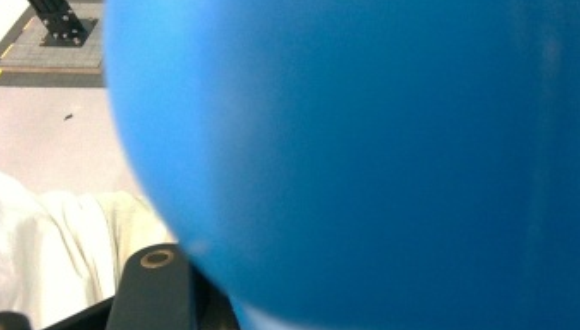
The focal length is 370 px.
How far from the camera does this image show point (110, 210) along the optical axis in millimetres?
446

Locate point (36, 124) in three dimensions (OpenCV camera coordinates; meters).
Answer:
(-0.896, -0.143, 1.382)

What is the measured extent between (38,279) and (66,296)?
0.092ft

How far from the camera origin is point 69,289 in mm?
364

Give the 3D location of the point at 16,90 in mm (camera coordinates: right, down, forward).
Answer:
(-1044, -286, 1496)

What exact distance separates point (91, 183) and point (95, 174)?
3.4 centimetres

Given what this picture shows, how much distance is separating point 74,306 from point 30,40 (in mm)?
1694

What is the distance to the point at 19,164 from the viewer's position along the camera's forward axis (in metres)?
1.282

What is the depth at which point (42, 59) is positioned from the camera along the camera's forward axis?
1.565 metres

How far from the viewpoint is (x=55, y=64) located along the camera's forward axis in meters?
1.541

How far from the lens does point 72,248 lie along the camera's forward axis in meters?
0.395

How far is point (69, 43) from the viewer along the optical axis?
1.611 metres

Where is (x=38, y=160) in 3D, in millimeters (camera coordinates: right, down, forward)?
(-827, -14, 1283)

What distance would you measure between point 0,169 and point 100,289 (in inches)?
45.36

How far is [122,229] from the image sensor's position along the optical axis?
434 mm

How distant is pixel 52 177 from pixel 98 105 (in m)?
0.322

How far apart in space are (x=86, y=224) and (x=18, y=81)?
1.428 metres

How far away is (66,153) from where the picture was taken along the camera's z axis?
1295 millimetres
